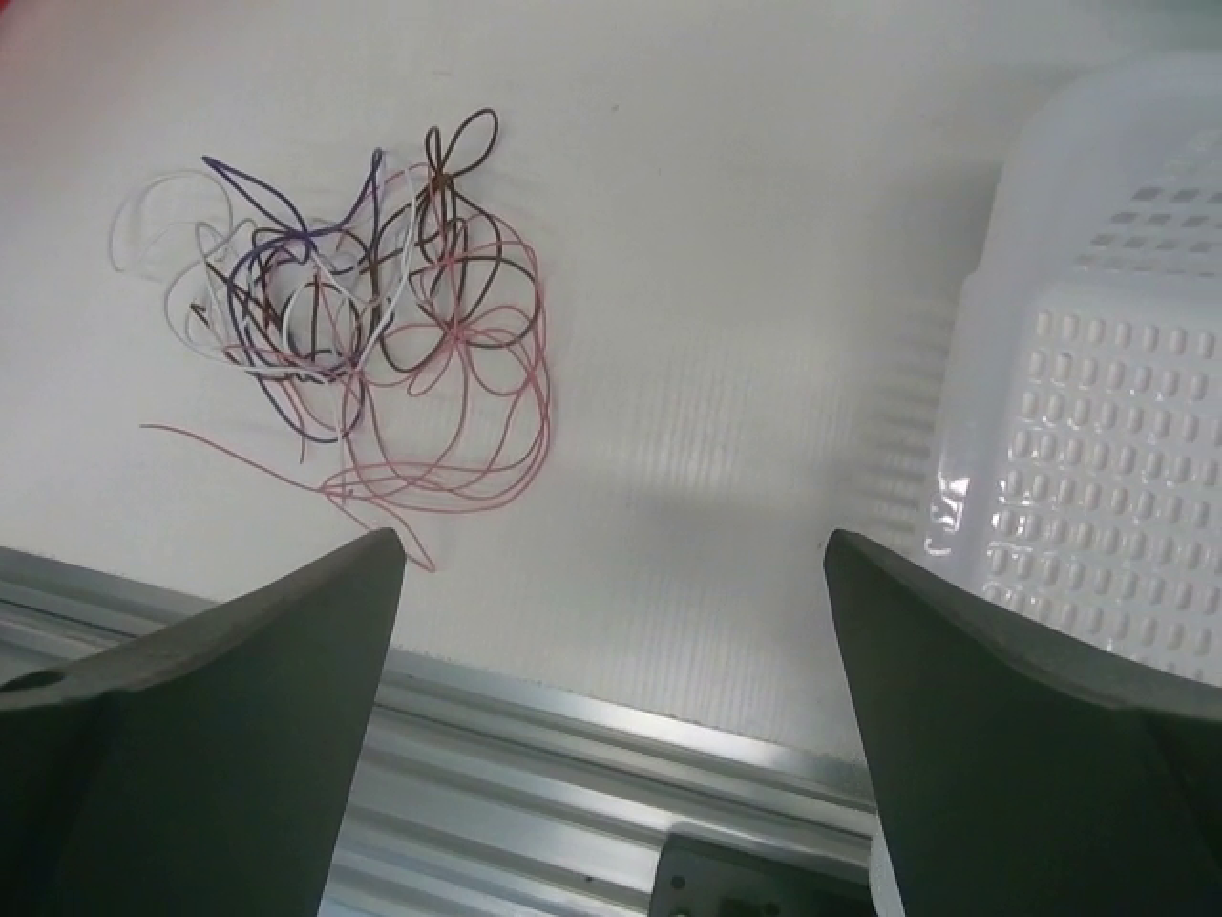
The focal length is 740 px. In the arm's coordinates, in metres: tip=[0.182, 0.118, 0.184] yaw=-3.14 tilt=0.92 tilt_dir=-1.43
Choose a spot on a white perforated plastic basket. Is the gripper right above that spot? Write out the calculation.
White perforated plastic basket: at (1075, 505)
Spot straight below the gripper: (690, 510)
Offset right in the image ≈ 0.156 m
Offset up in the image ≈ 0.003 m
Image right, in the arm's axes = (cos(yaw), sin(yaw)) = (cos(-3.14), sin(-3.14)) = (-1.000, -0.002)
Image up, in the arm's axes = (-sin(yaw), cos(yaw)) = (0.002, -1.000)
Move = offset right * image right + offset up * image up = 0.156 * (-1.000, -0.002) + 0.003 * (0.002, -1.000) = (-0.156, -0.003) m
Goal = tip + move = (0.182, 0.118) + (-0.156, -0.003) = (0.026, 0.115) m
Distance to move = sqrt((-0.156)^2 + (-0.003)^2) = 0.156 m
Lined up (within 0.02 m)? 0.156 >= 0.02, so no
